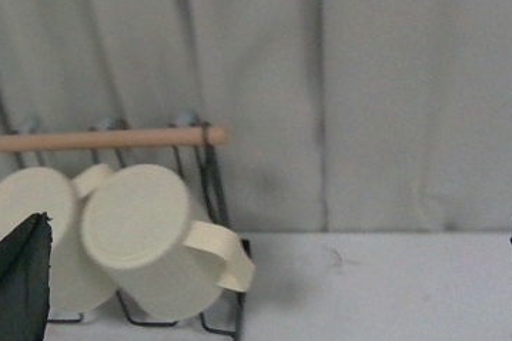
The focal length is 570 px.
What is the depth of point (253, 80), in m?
0.440
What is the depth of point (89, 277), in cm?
39.4
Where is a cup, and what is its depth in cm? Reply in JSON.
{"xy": [150, 236], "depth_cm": 34.9}
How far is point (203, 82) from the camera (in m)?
0.433
